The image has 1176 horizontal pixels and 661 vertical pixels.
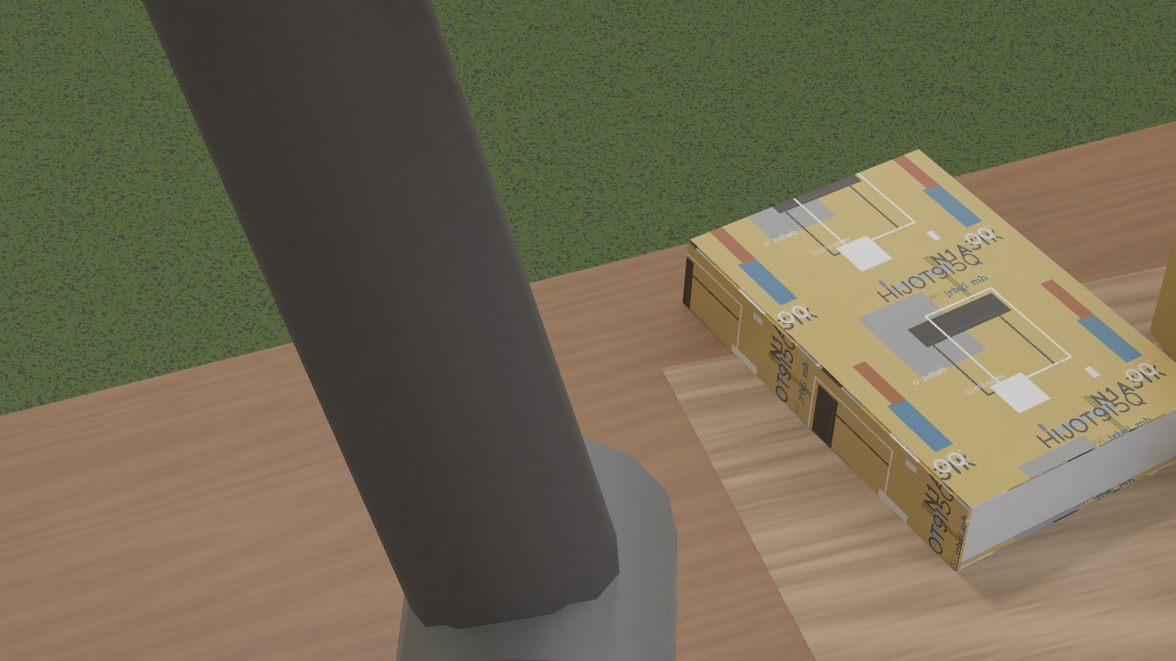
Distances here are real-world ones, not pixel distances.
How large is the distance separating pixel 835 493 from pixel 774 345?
6.8 cm

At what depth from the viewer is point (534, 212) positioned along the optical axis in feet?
8.365

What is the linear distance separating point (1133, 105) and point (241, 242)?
40.98 inches

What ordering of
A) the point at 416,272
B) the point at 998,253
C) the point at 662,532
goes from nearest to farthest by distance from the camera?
the point at 416,272
the point at 662,532
the point at 998,253

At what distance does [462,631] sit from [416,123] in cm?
17.8

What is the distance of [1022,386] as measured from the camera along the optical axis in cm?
93.2

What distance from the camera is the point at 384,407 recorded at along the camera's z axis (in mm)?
644

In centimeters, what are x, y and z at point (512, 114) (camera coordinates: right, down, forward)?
(-8.6, -24.5, 268.0)

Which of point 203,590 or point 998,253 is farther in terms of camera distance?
point 998,253

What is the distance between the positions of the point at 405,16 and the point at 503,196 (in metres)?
1.985

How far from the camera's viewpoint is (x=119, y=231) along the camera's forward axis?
2.497 metres

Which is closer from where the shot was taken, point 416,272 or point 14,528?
point 416,272

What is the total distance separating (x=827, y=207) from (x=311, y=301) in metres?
0.428

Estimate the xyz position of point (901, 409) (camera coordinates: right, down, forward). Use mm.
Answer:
(122, 31, 919)

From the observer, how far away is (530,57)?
108.83 inches

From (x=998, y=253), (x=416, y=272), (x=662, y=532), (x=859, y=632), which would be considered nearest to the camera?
(x=416, y=272)

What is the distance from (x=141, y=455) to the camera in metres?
0.933

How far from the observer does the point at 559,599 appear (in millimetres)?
702

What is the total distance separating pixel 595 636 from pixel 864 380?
0.861 ft

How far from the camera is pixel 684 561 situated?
90.2cm

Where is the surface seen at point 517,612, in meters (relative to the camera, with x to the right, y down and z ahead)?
(-0.021, 0.083, 0.698)

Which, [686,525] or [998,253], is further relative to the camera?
[998,253]

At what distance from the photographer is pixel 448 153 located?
23.97 inches
